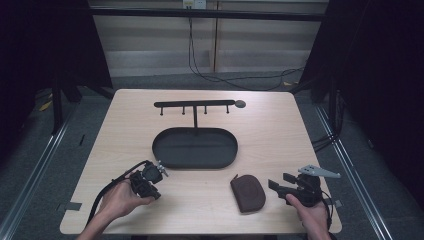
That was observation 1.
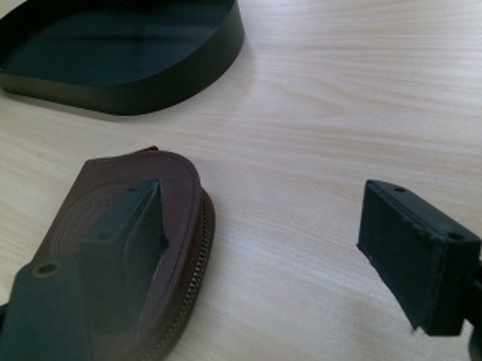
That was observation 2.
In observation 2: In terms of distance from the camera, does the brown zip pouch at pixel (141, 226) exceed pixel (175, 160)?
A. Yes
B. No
B

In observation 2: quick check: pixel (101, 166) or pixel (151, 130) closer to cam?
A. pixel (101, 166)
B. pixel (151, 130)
A

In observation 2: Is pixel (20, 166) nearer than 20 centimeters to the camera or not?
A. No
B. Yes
A

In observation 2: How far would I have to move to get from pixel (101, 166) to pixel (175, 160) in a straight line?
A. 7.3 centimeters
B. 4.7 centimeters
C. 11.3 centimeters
B

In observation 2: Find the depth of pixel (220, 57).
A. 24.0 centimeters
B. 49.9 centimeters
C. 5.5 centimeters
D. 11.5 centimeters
A

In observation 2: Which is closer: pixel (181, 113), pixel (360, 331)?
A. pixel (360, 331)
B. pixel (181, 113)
A

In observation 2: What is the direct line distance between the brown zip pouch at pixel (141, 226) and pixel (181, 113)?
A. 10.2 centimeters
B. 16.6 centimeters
B

